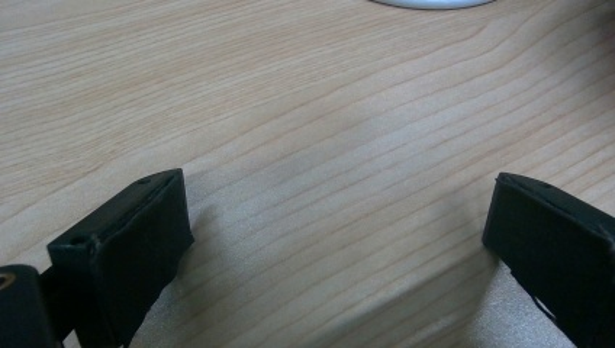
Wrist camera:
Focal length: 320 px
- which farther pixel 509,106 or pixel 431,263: Pixel 509,106
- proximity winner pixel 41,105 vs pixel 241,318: Pixel 241,318
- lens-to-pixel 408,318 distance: 8.6 cm
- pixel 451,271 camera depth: 9.1 cm
